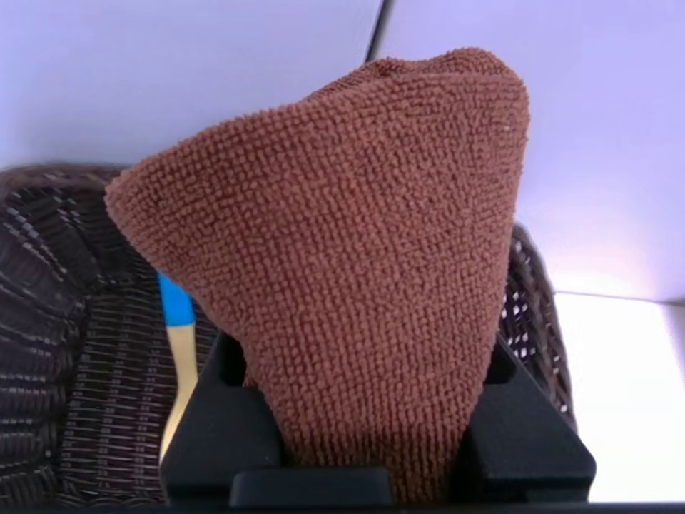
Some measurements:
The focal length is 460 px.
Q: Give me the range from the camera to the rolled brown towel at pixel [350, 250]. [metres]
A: It's 0.067 m away.
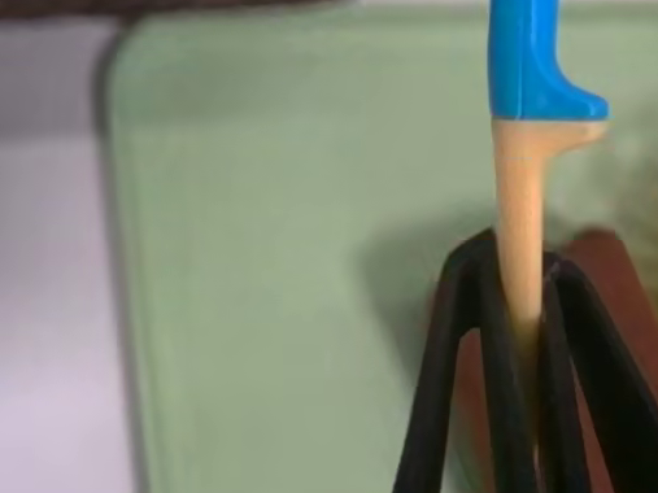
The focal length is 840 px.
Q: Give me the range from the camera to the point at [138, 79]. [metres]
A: It's 0.333 m away.
